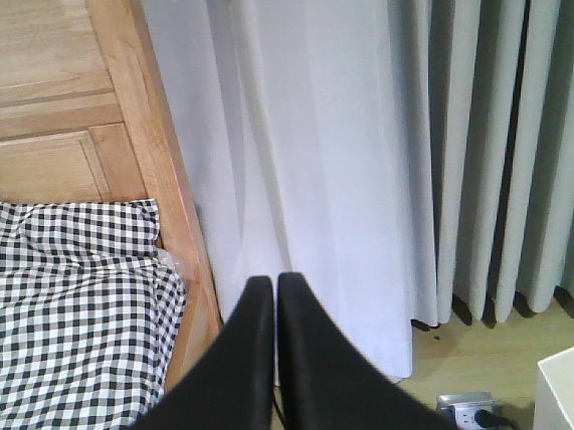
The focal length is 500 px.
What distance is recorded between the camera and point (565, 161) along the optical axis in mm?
1074

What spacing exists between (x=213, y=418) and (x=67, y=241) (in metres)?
0.864

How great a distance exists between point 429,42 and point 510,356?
78.2 centimetres

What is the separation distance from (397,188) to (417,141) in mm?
133

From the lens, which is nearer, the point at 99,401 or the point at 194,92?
the point at 99,401

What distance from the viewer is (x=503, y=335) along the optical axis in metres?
1.306

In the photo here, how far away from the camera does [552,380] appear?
26.83 inches

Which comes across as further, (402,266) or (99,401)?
(402,266)

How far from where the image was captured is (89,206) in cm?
87.5

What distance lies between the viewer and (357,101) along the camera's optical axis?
892mm

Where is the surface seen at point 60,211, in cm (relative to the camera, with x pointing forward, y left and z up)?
(86.5, 39.5, 0.6)

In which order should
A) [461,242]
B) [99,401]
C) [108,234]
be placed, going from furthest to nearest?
[461,242] > [108,234] > [99,401]

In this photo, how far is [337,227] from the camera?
100.1 centimetres

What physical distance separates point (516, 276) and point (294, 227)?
610mm

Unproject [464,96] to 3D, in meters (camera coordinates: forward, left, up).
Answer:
(0.987, -0.350, 0.233)

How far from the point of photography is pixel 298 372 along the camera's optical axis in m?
0.080

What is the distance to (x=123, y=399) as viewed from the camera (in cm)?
63.6

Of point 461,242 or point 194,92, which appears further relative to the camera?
point 461,242

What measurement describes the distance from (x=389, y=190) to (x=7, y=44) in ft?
2.287

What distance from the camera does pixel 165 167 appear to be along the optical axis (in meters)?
0.845

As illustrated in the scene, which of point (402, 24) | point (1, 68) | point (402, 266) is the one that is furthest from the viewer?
point (402, 266)

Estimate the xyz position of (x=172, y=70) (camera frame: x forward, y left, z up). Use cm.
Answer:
(89.2, 20.9, 26.4)

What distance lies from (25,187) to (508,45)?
36.08 inches
